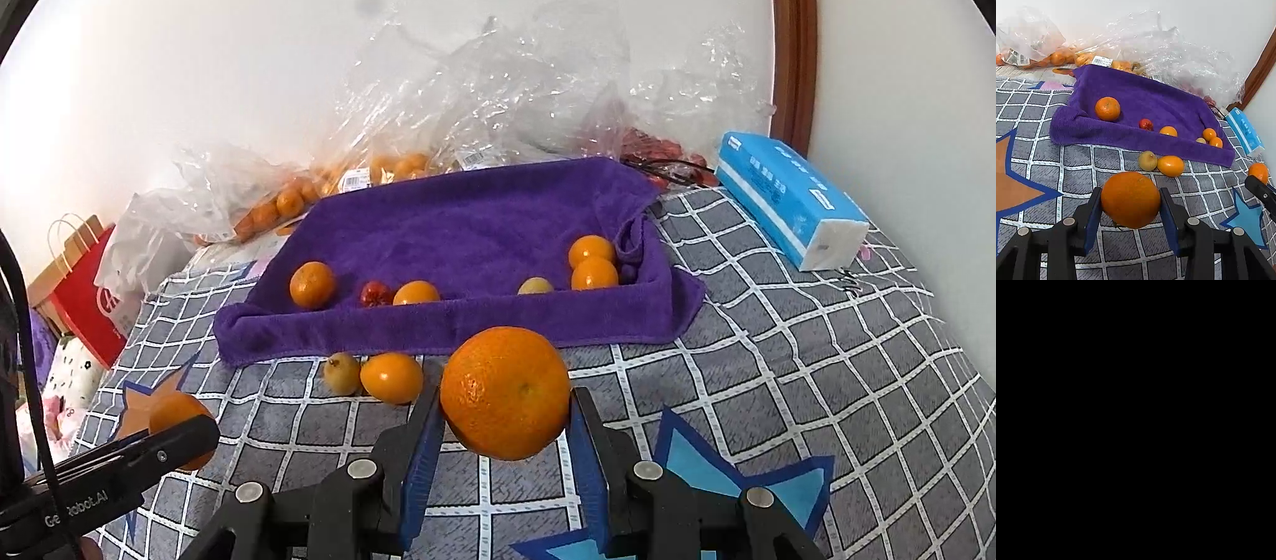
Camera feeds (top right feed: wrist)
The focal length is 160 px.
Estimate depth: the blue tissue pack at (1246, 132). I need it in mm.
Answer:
381 mm
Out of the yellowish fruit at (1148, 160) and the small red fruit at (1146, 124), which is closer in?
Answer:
The yellowish fruit
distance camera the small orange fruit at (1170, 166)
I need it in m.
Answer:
0.218 m
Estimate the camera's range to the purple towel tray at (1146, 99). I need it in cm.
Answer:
35.3 cm
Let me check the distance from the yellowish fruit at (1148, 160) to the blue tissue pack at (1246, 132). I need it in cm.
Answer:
37.3 cm
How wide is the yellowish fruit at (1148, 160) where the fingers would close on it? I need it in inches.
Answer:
1.1 in
